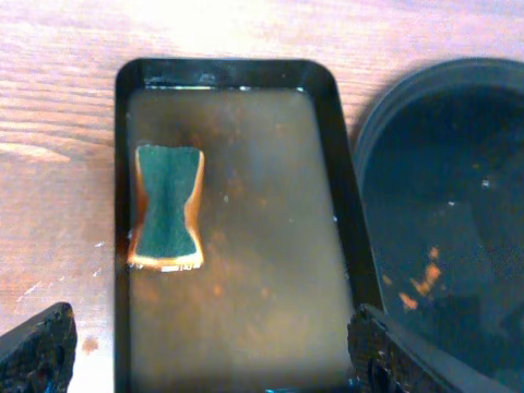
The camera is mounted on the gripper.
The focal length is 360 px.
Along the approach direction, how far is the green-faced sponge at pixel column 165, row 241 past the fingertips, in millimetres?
141 mm forward.
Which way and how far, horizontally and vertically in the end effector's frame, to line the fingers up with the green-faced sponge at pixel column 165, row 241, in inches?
You'd move 1.3 in to the left and 2.6 in down.
